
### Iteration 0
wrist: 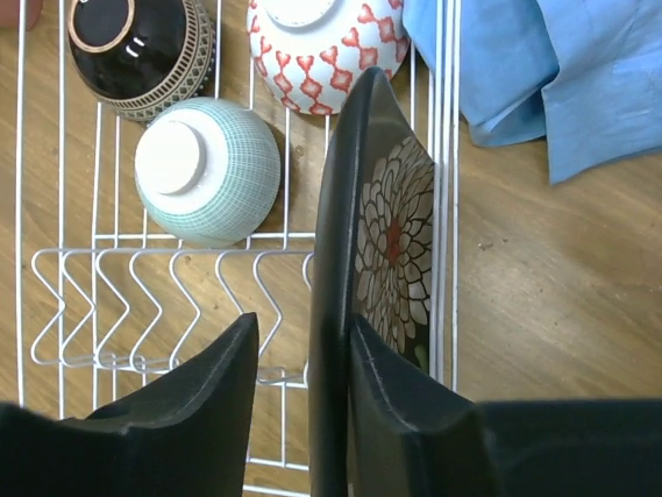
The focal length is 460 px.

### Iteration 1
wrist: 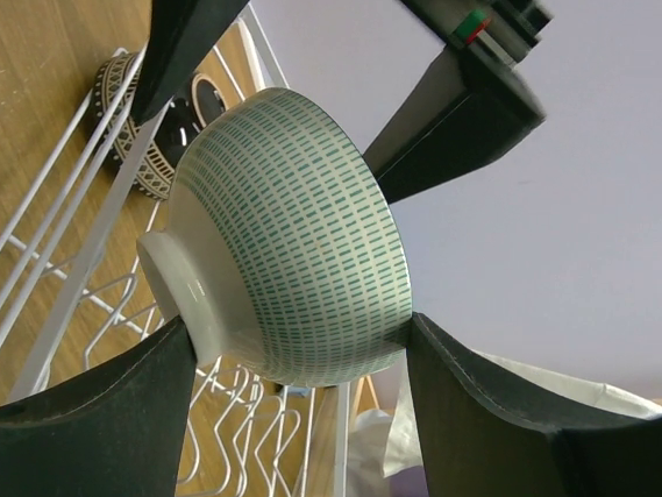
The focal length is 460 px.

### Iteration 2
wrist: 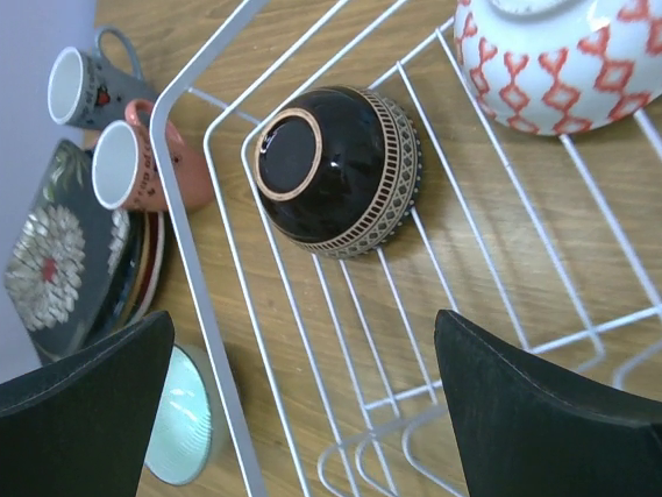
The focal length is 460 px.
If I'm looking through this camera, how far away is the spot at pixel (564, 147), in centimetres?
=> 25.1 cm
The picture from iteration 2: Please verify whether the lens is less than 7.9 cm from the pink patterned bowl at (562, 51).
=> no
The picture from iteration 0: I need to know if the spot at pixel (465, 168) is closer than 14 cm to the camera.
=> no
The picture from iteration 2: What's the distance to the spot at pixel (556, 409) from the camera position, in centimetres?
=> 7.2 cm
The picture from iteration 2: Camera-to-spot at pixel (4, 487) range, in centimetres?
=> 6.9 cm
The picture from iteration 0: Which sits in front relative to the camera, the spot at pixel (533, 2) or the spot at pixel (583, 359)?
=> the spot at pixel (533, 2)
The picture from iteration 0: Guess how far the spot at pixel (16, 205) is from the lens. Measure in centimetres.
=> 39.5 cm
